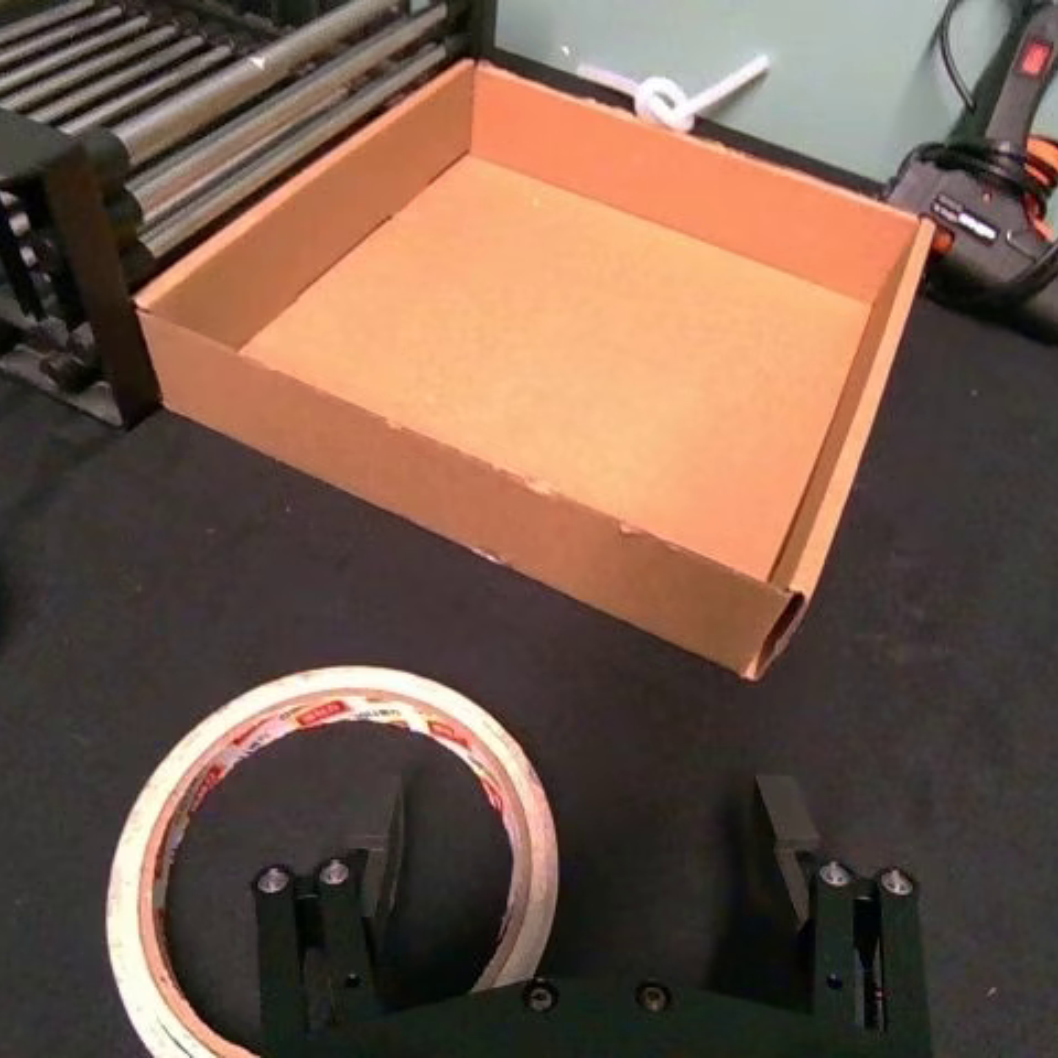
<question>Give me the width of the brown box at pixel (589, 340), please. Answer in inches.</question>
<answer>7.9in</answer>
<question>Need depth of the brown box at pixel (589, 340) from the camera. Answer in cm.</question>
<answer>31.3cm</answer>
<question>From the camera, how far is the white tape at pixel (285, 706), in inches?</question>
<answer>8.0in</answer>
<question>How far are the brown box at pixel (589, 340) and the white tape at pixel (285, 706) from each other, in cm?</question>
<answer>17.4cm</answer>
